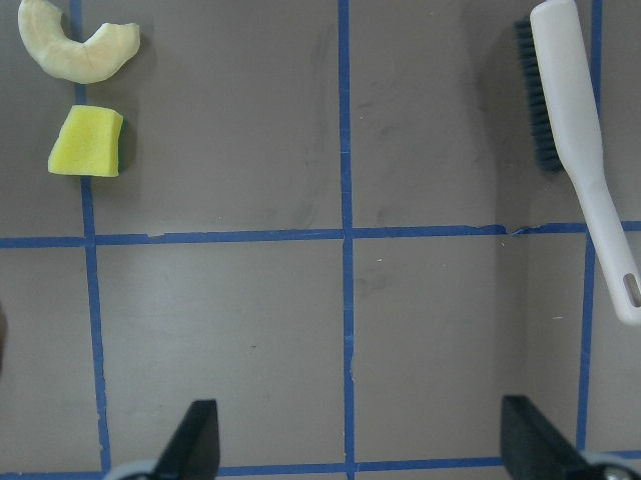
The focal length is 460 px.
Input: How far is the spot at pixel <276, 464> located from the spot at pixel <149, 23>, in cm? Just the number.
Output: 44.4
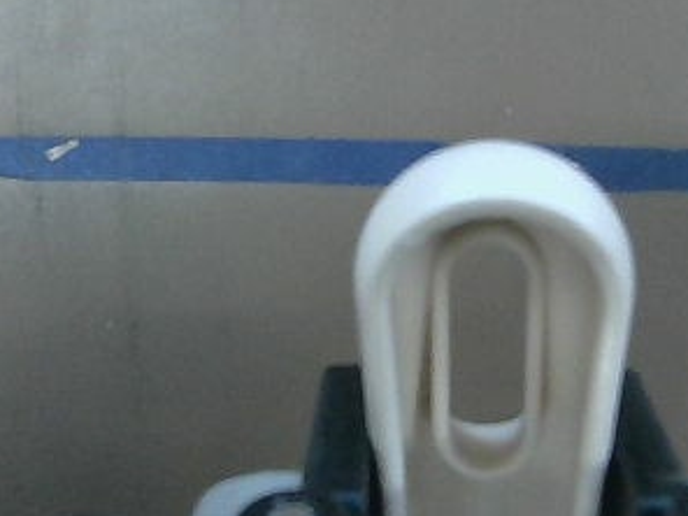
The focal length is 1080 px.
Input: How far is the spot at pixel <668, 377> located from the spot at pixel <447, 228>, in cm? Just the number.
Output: 12.3
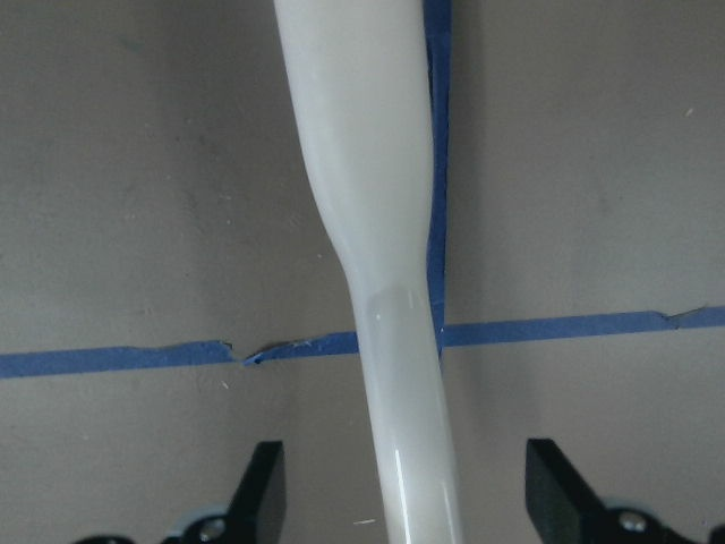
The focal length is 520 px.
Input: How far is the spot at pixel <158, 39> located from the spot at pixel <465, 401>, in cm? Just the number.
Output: 18.7
